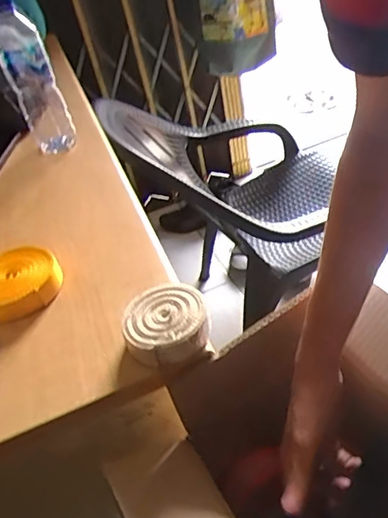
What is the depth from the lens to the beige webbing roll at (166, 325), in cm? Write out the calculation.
Edges: (122, 325), (210, 325)
Physical span across the line of sight ≈ 8.3 cm
Span in pixels = 210 − 122 = 88 px
Focal length ≈ 470 px
Distance = focal length × physical span / span in pixels = 470 × 8.3 / 88 = 44.3 cm
